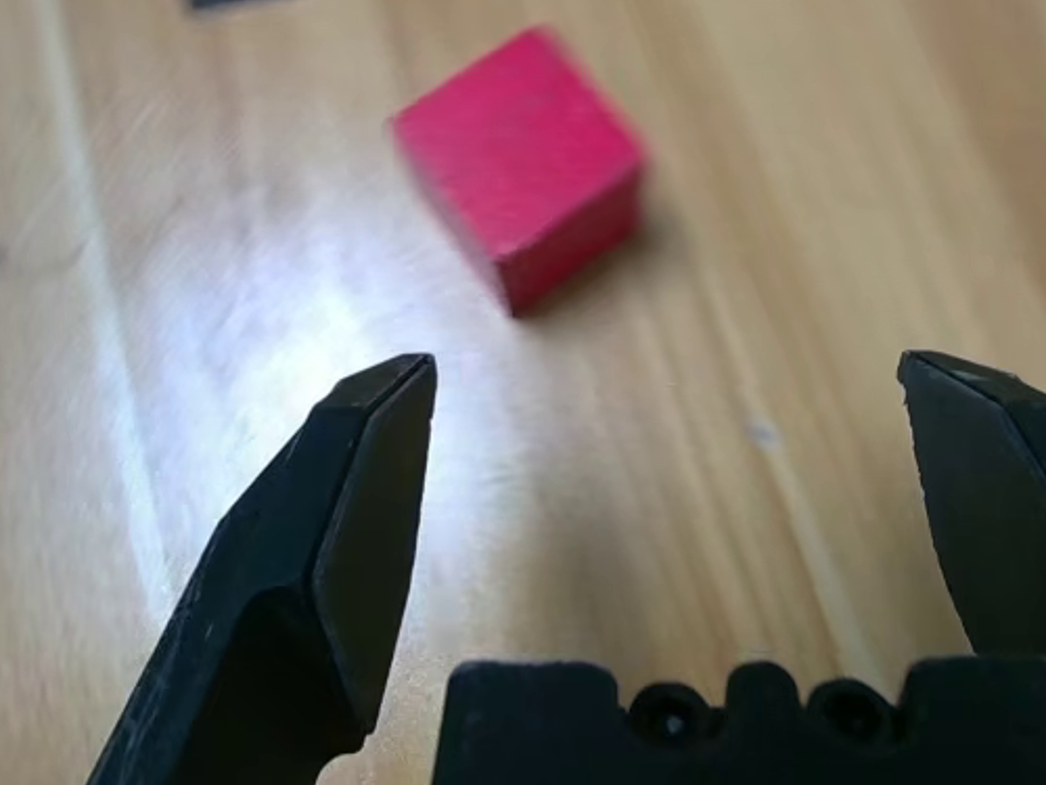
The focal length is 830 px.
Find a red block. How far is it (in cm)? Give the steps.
Pixel: (521, 158)
Edges: (467, 70), (592, 258)
Span in the image = sqrt((592 - 467)**2 + (258 - 70)**2) = 226 px
Physical span ~ 4.8 cm
Depth = focal length * physical span / span in the image = 830 * 4.8 / 226 = 17.6 cm
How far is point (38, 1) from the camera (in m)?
0.208
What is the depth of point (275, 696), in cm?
8.0
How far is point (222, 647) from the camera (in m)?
0.073
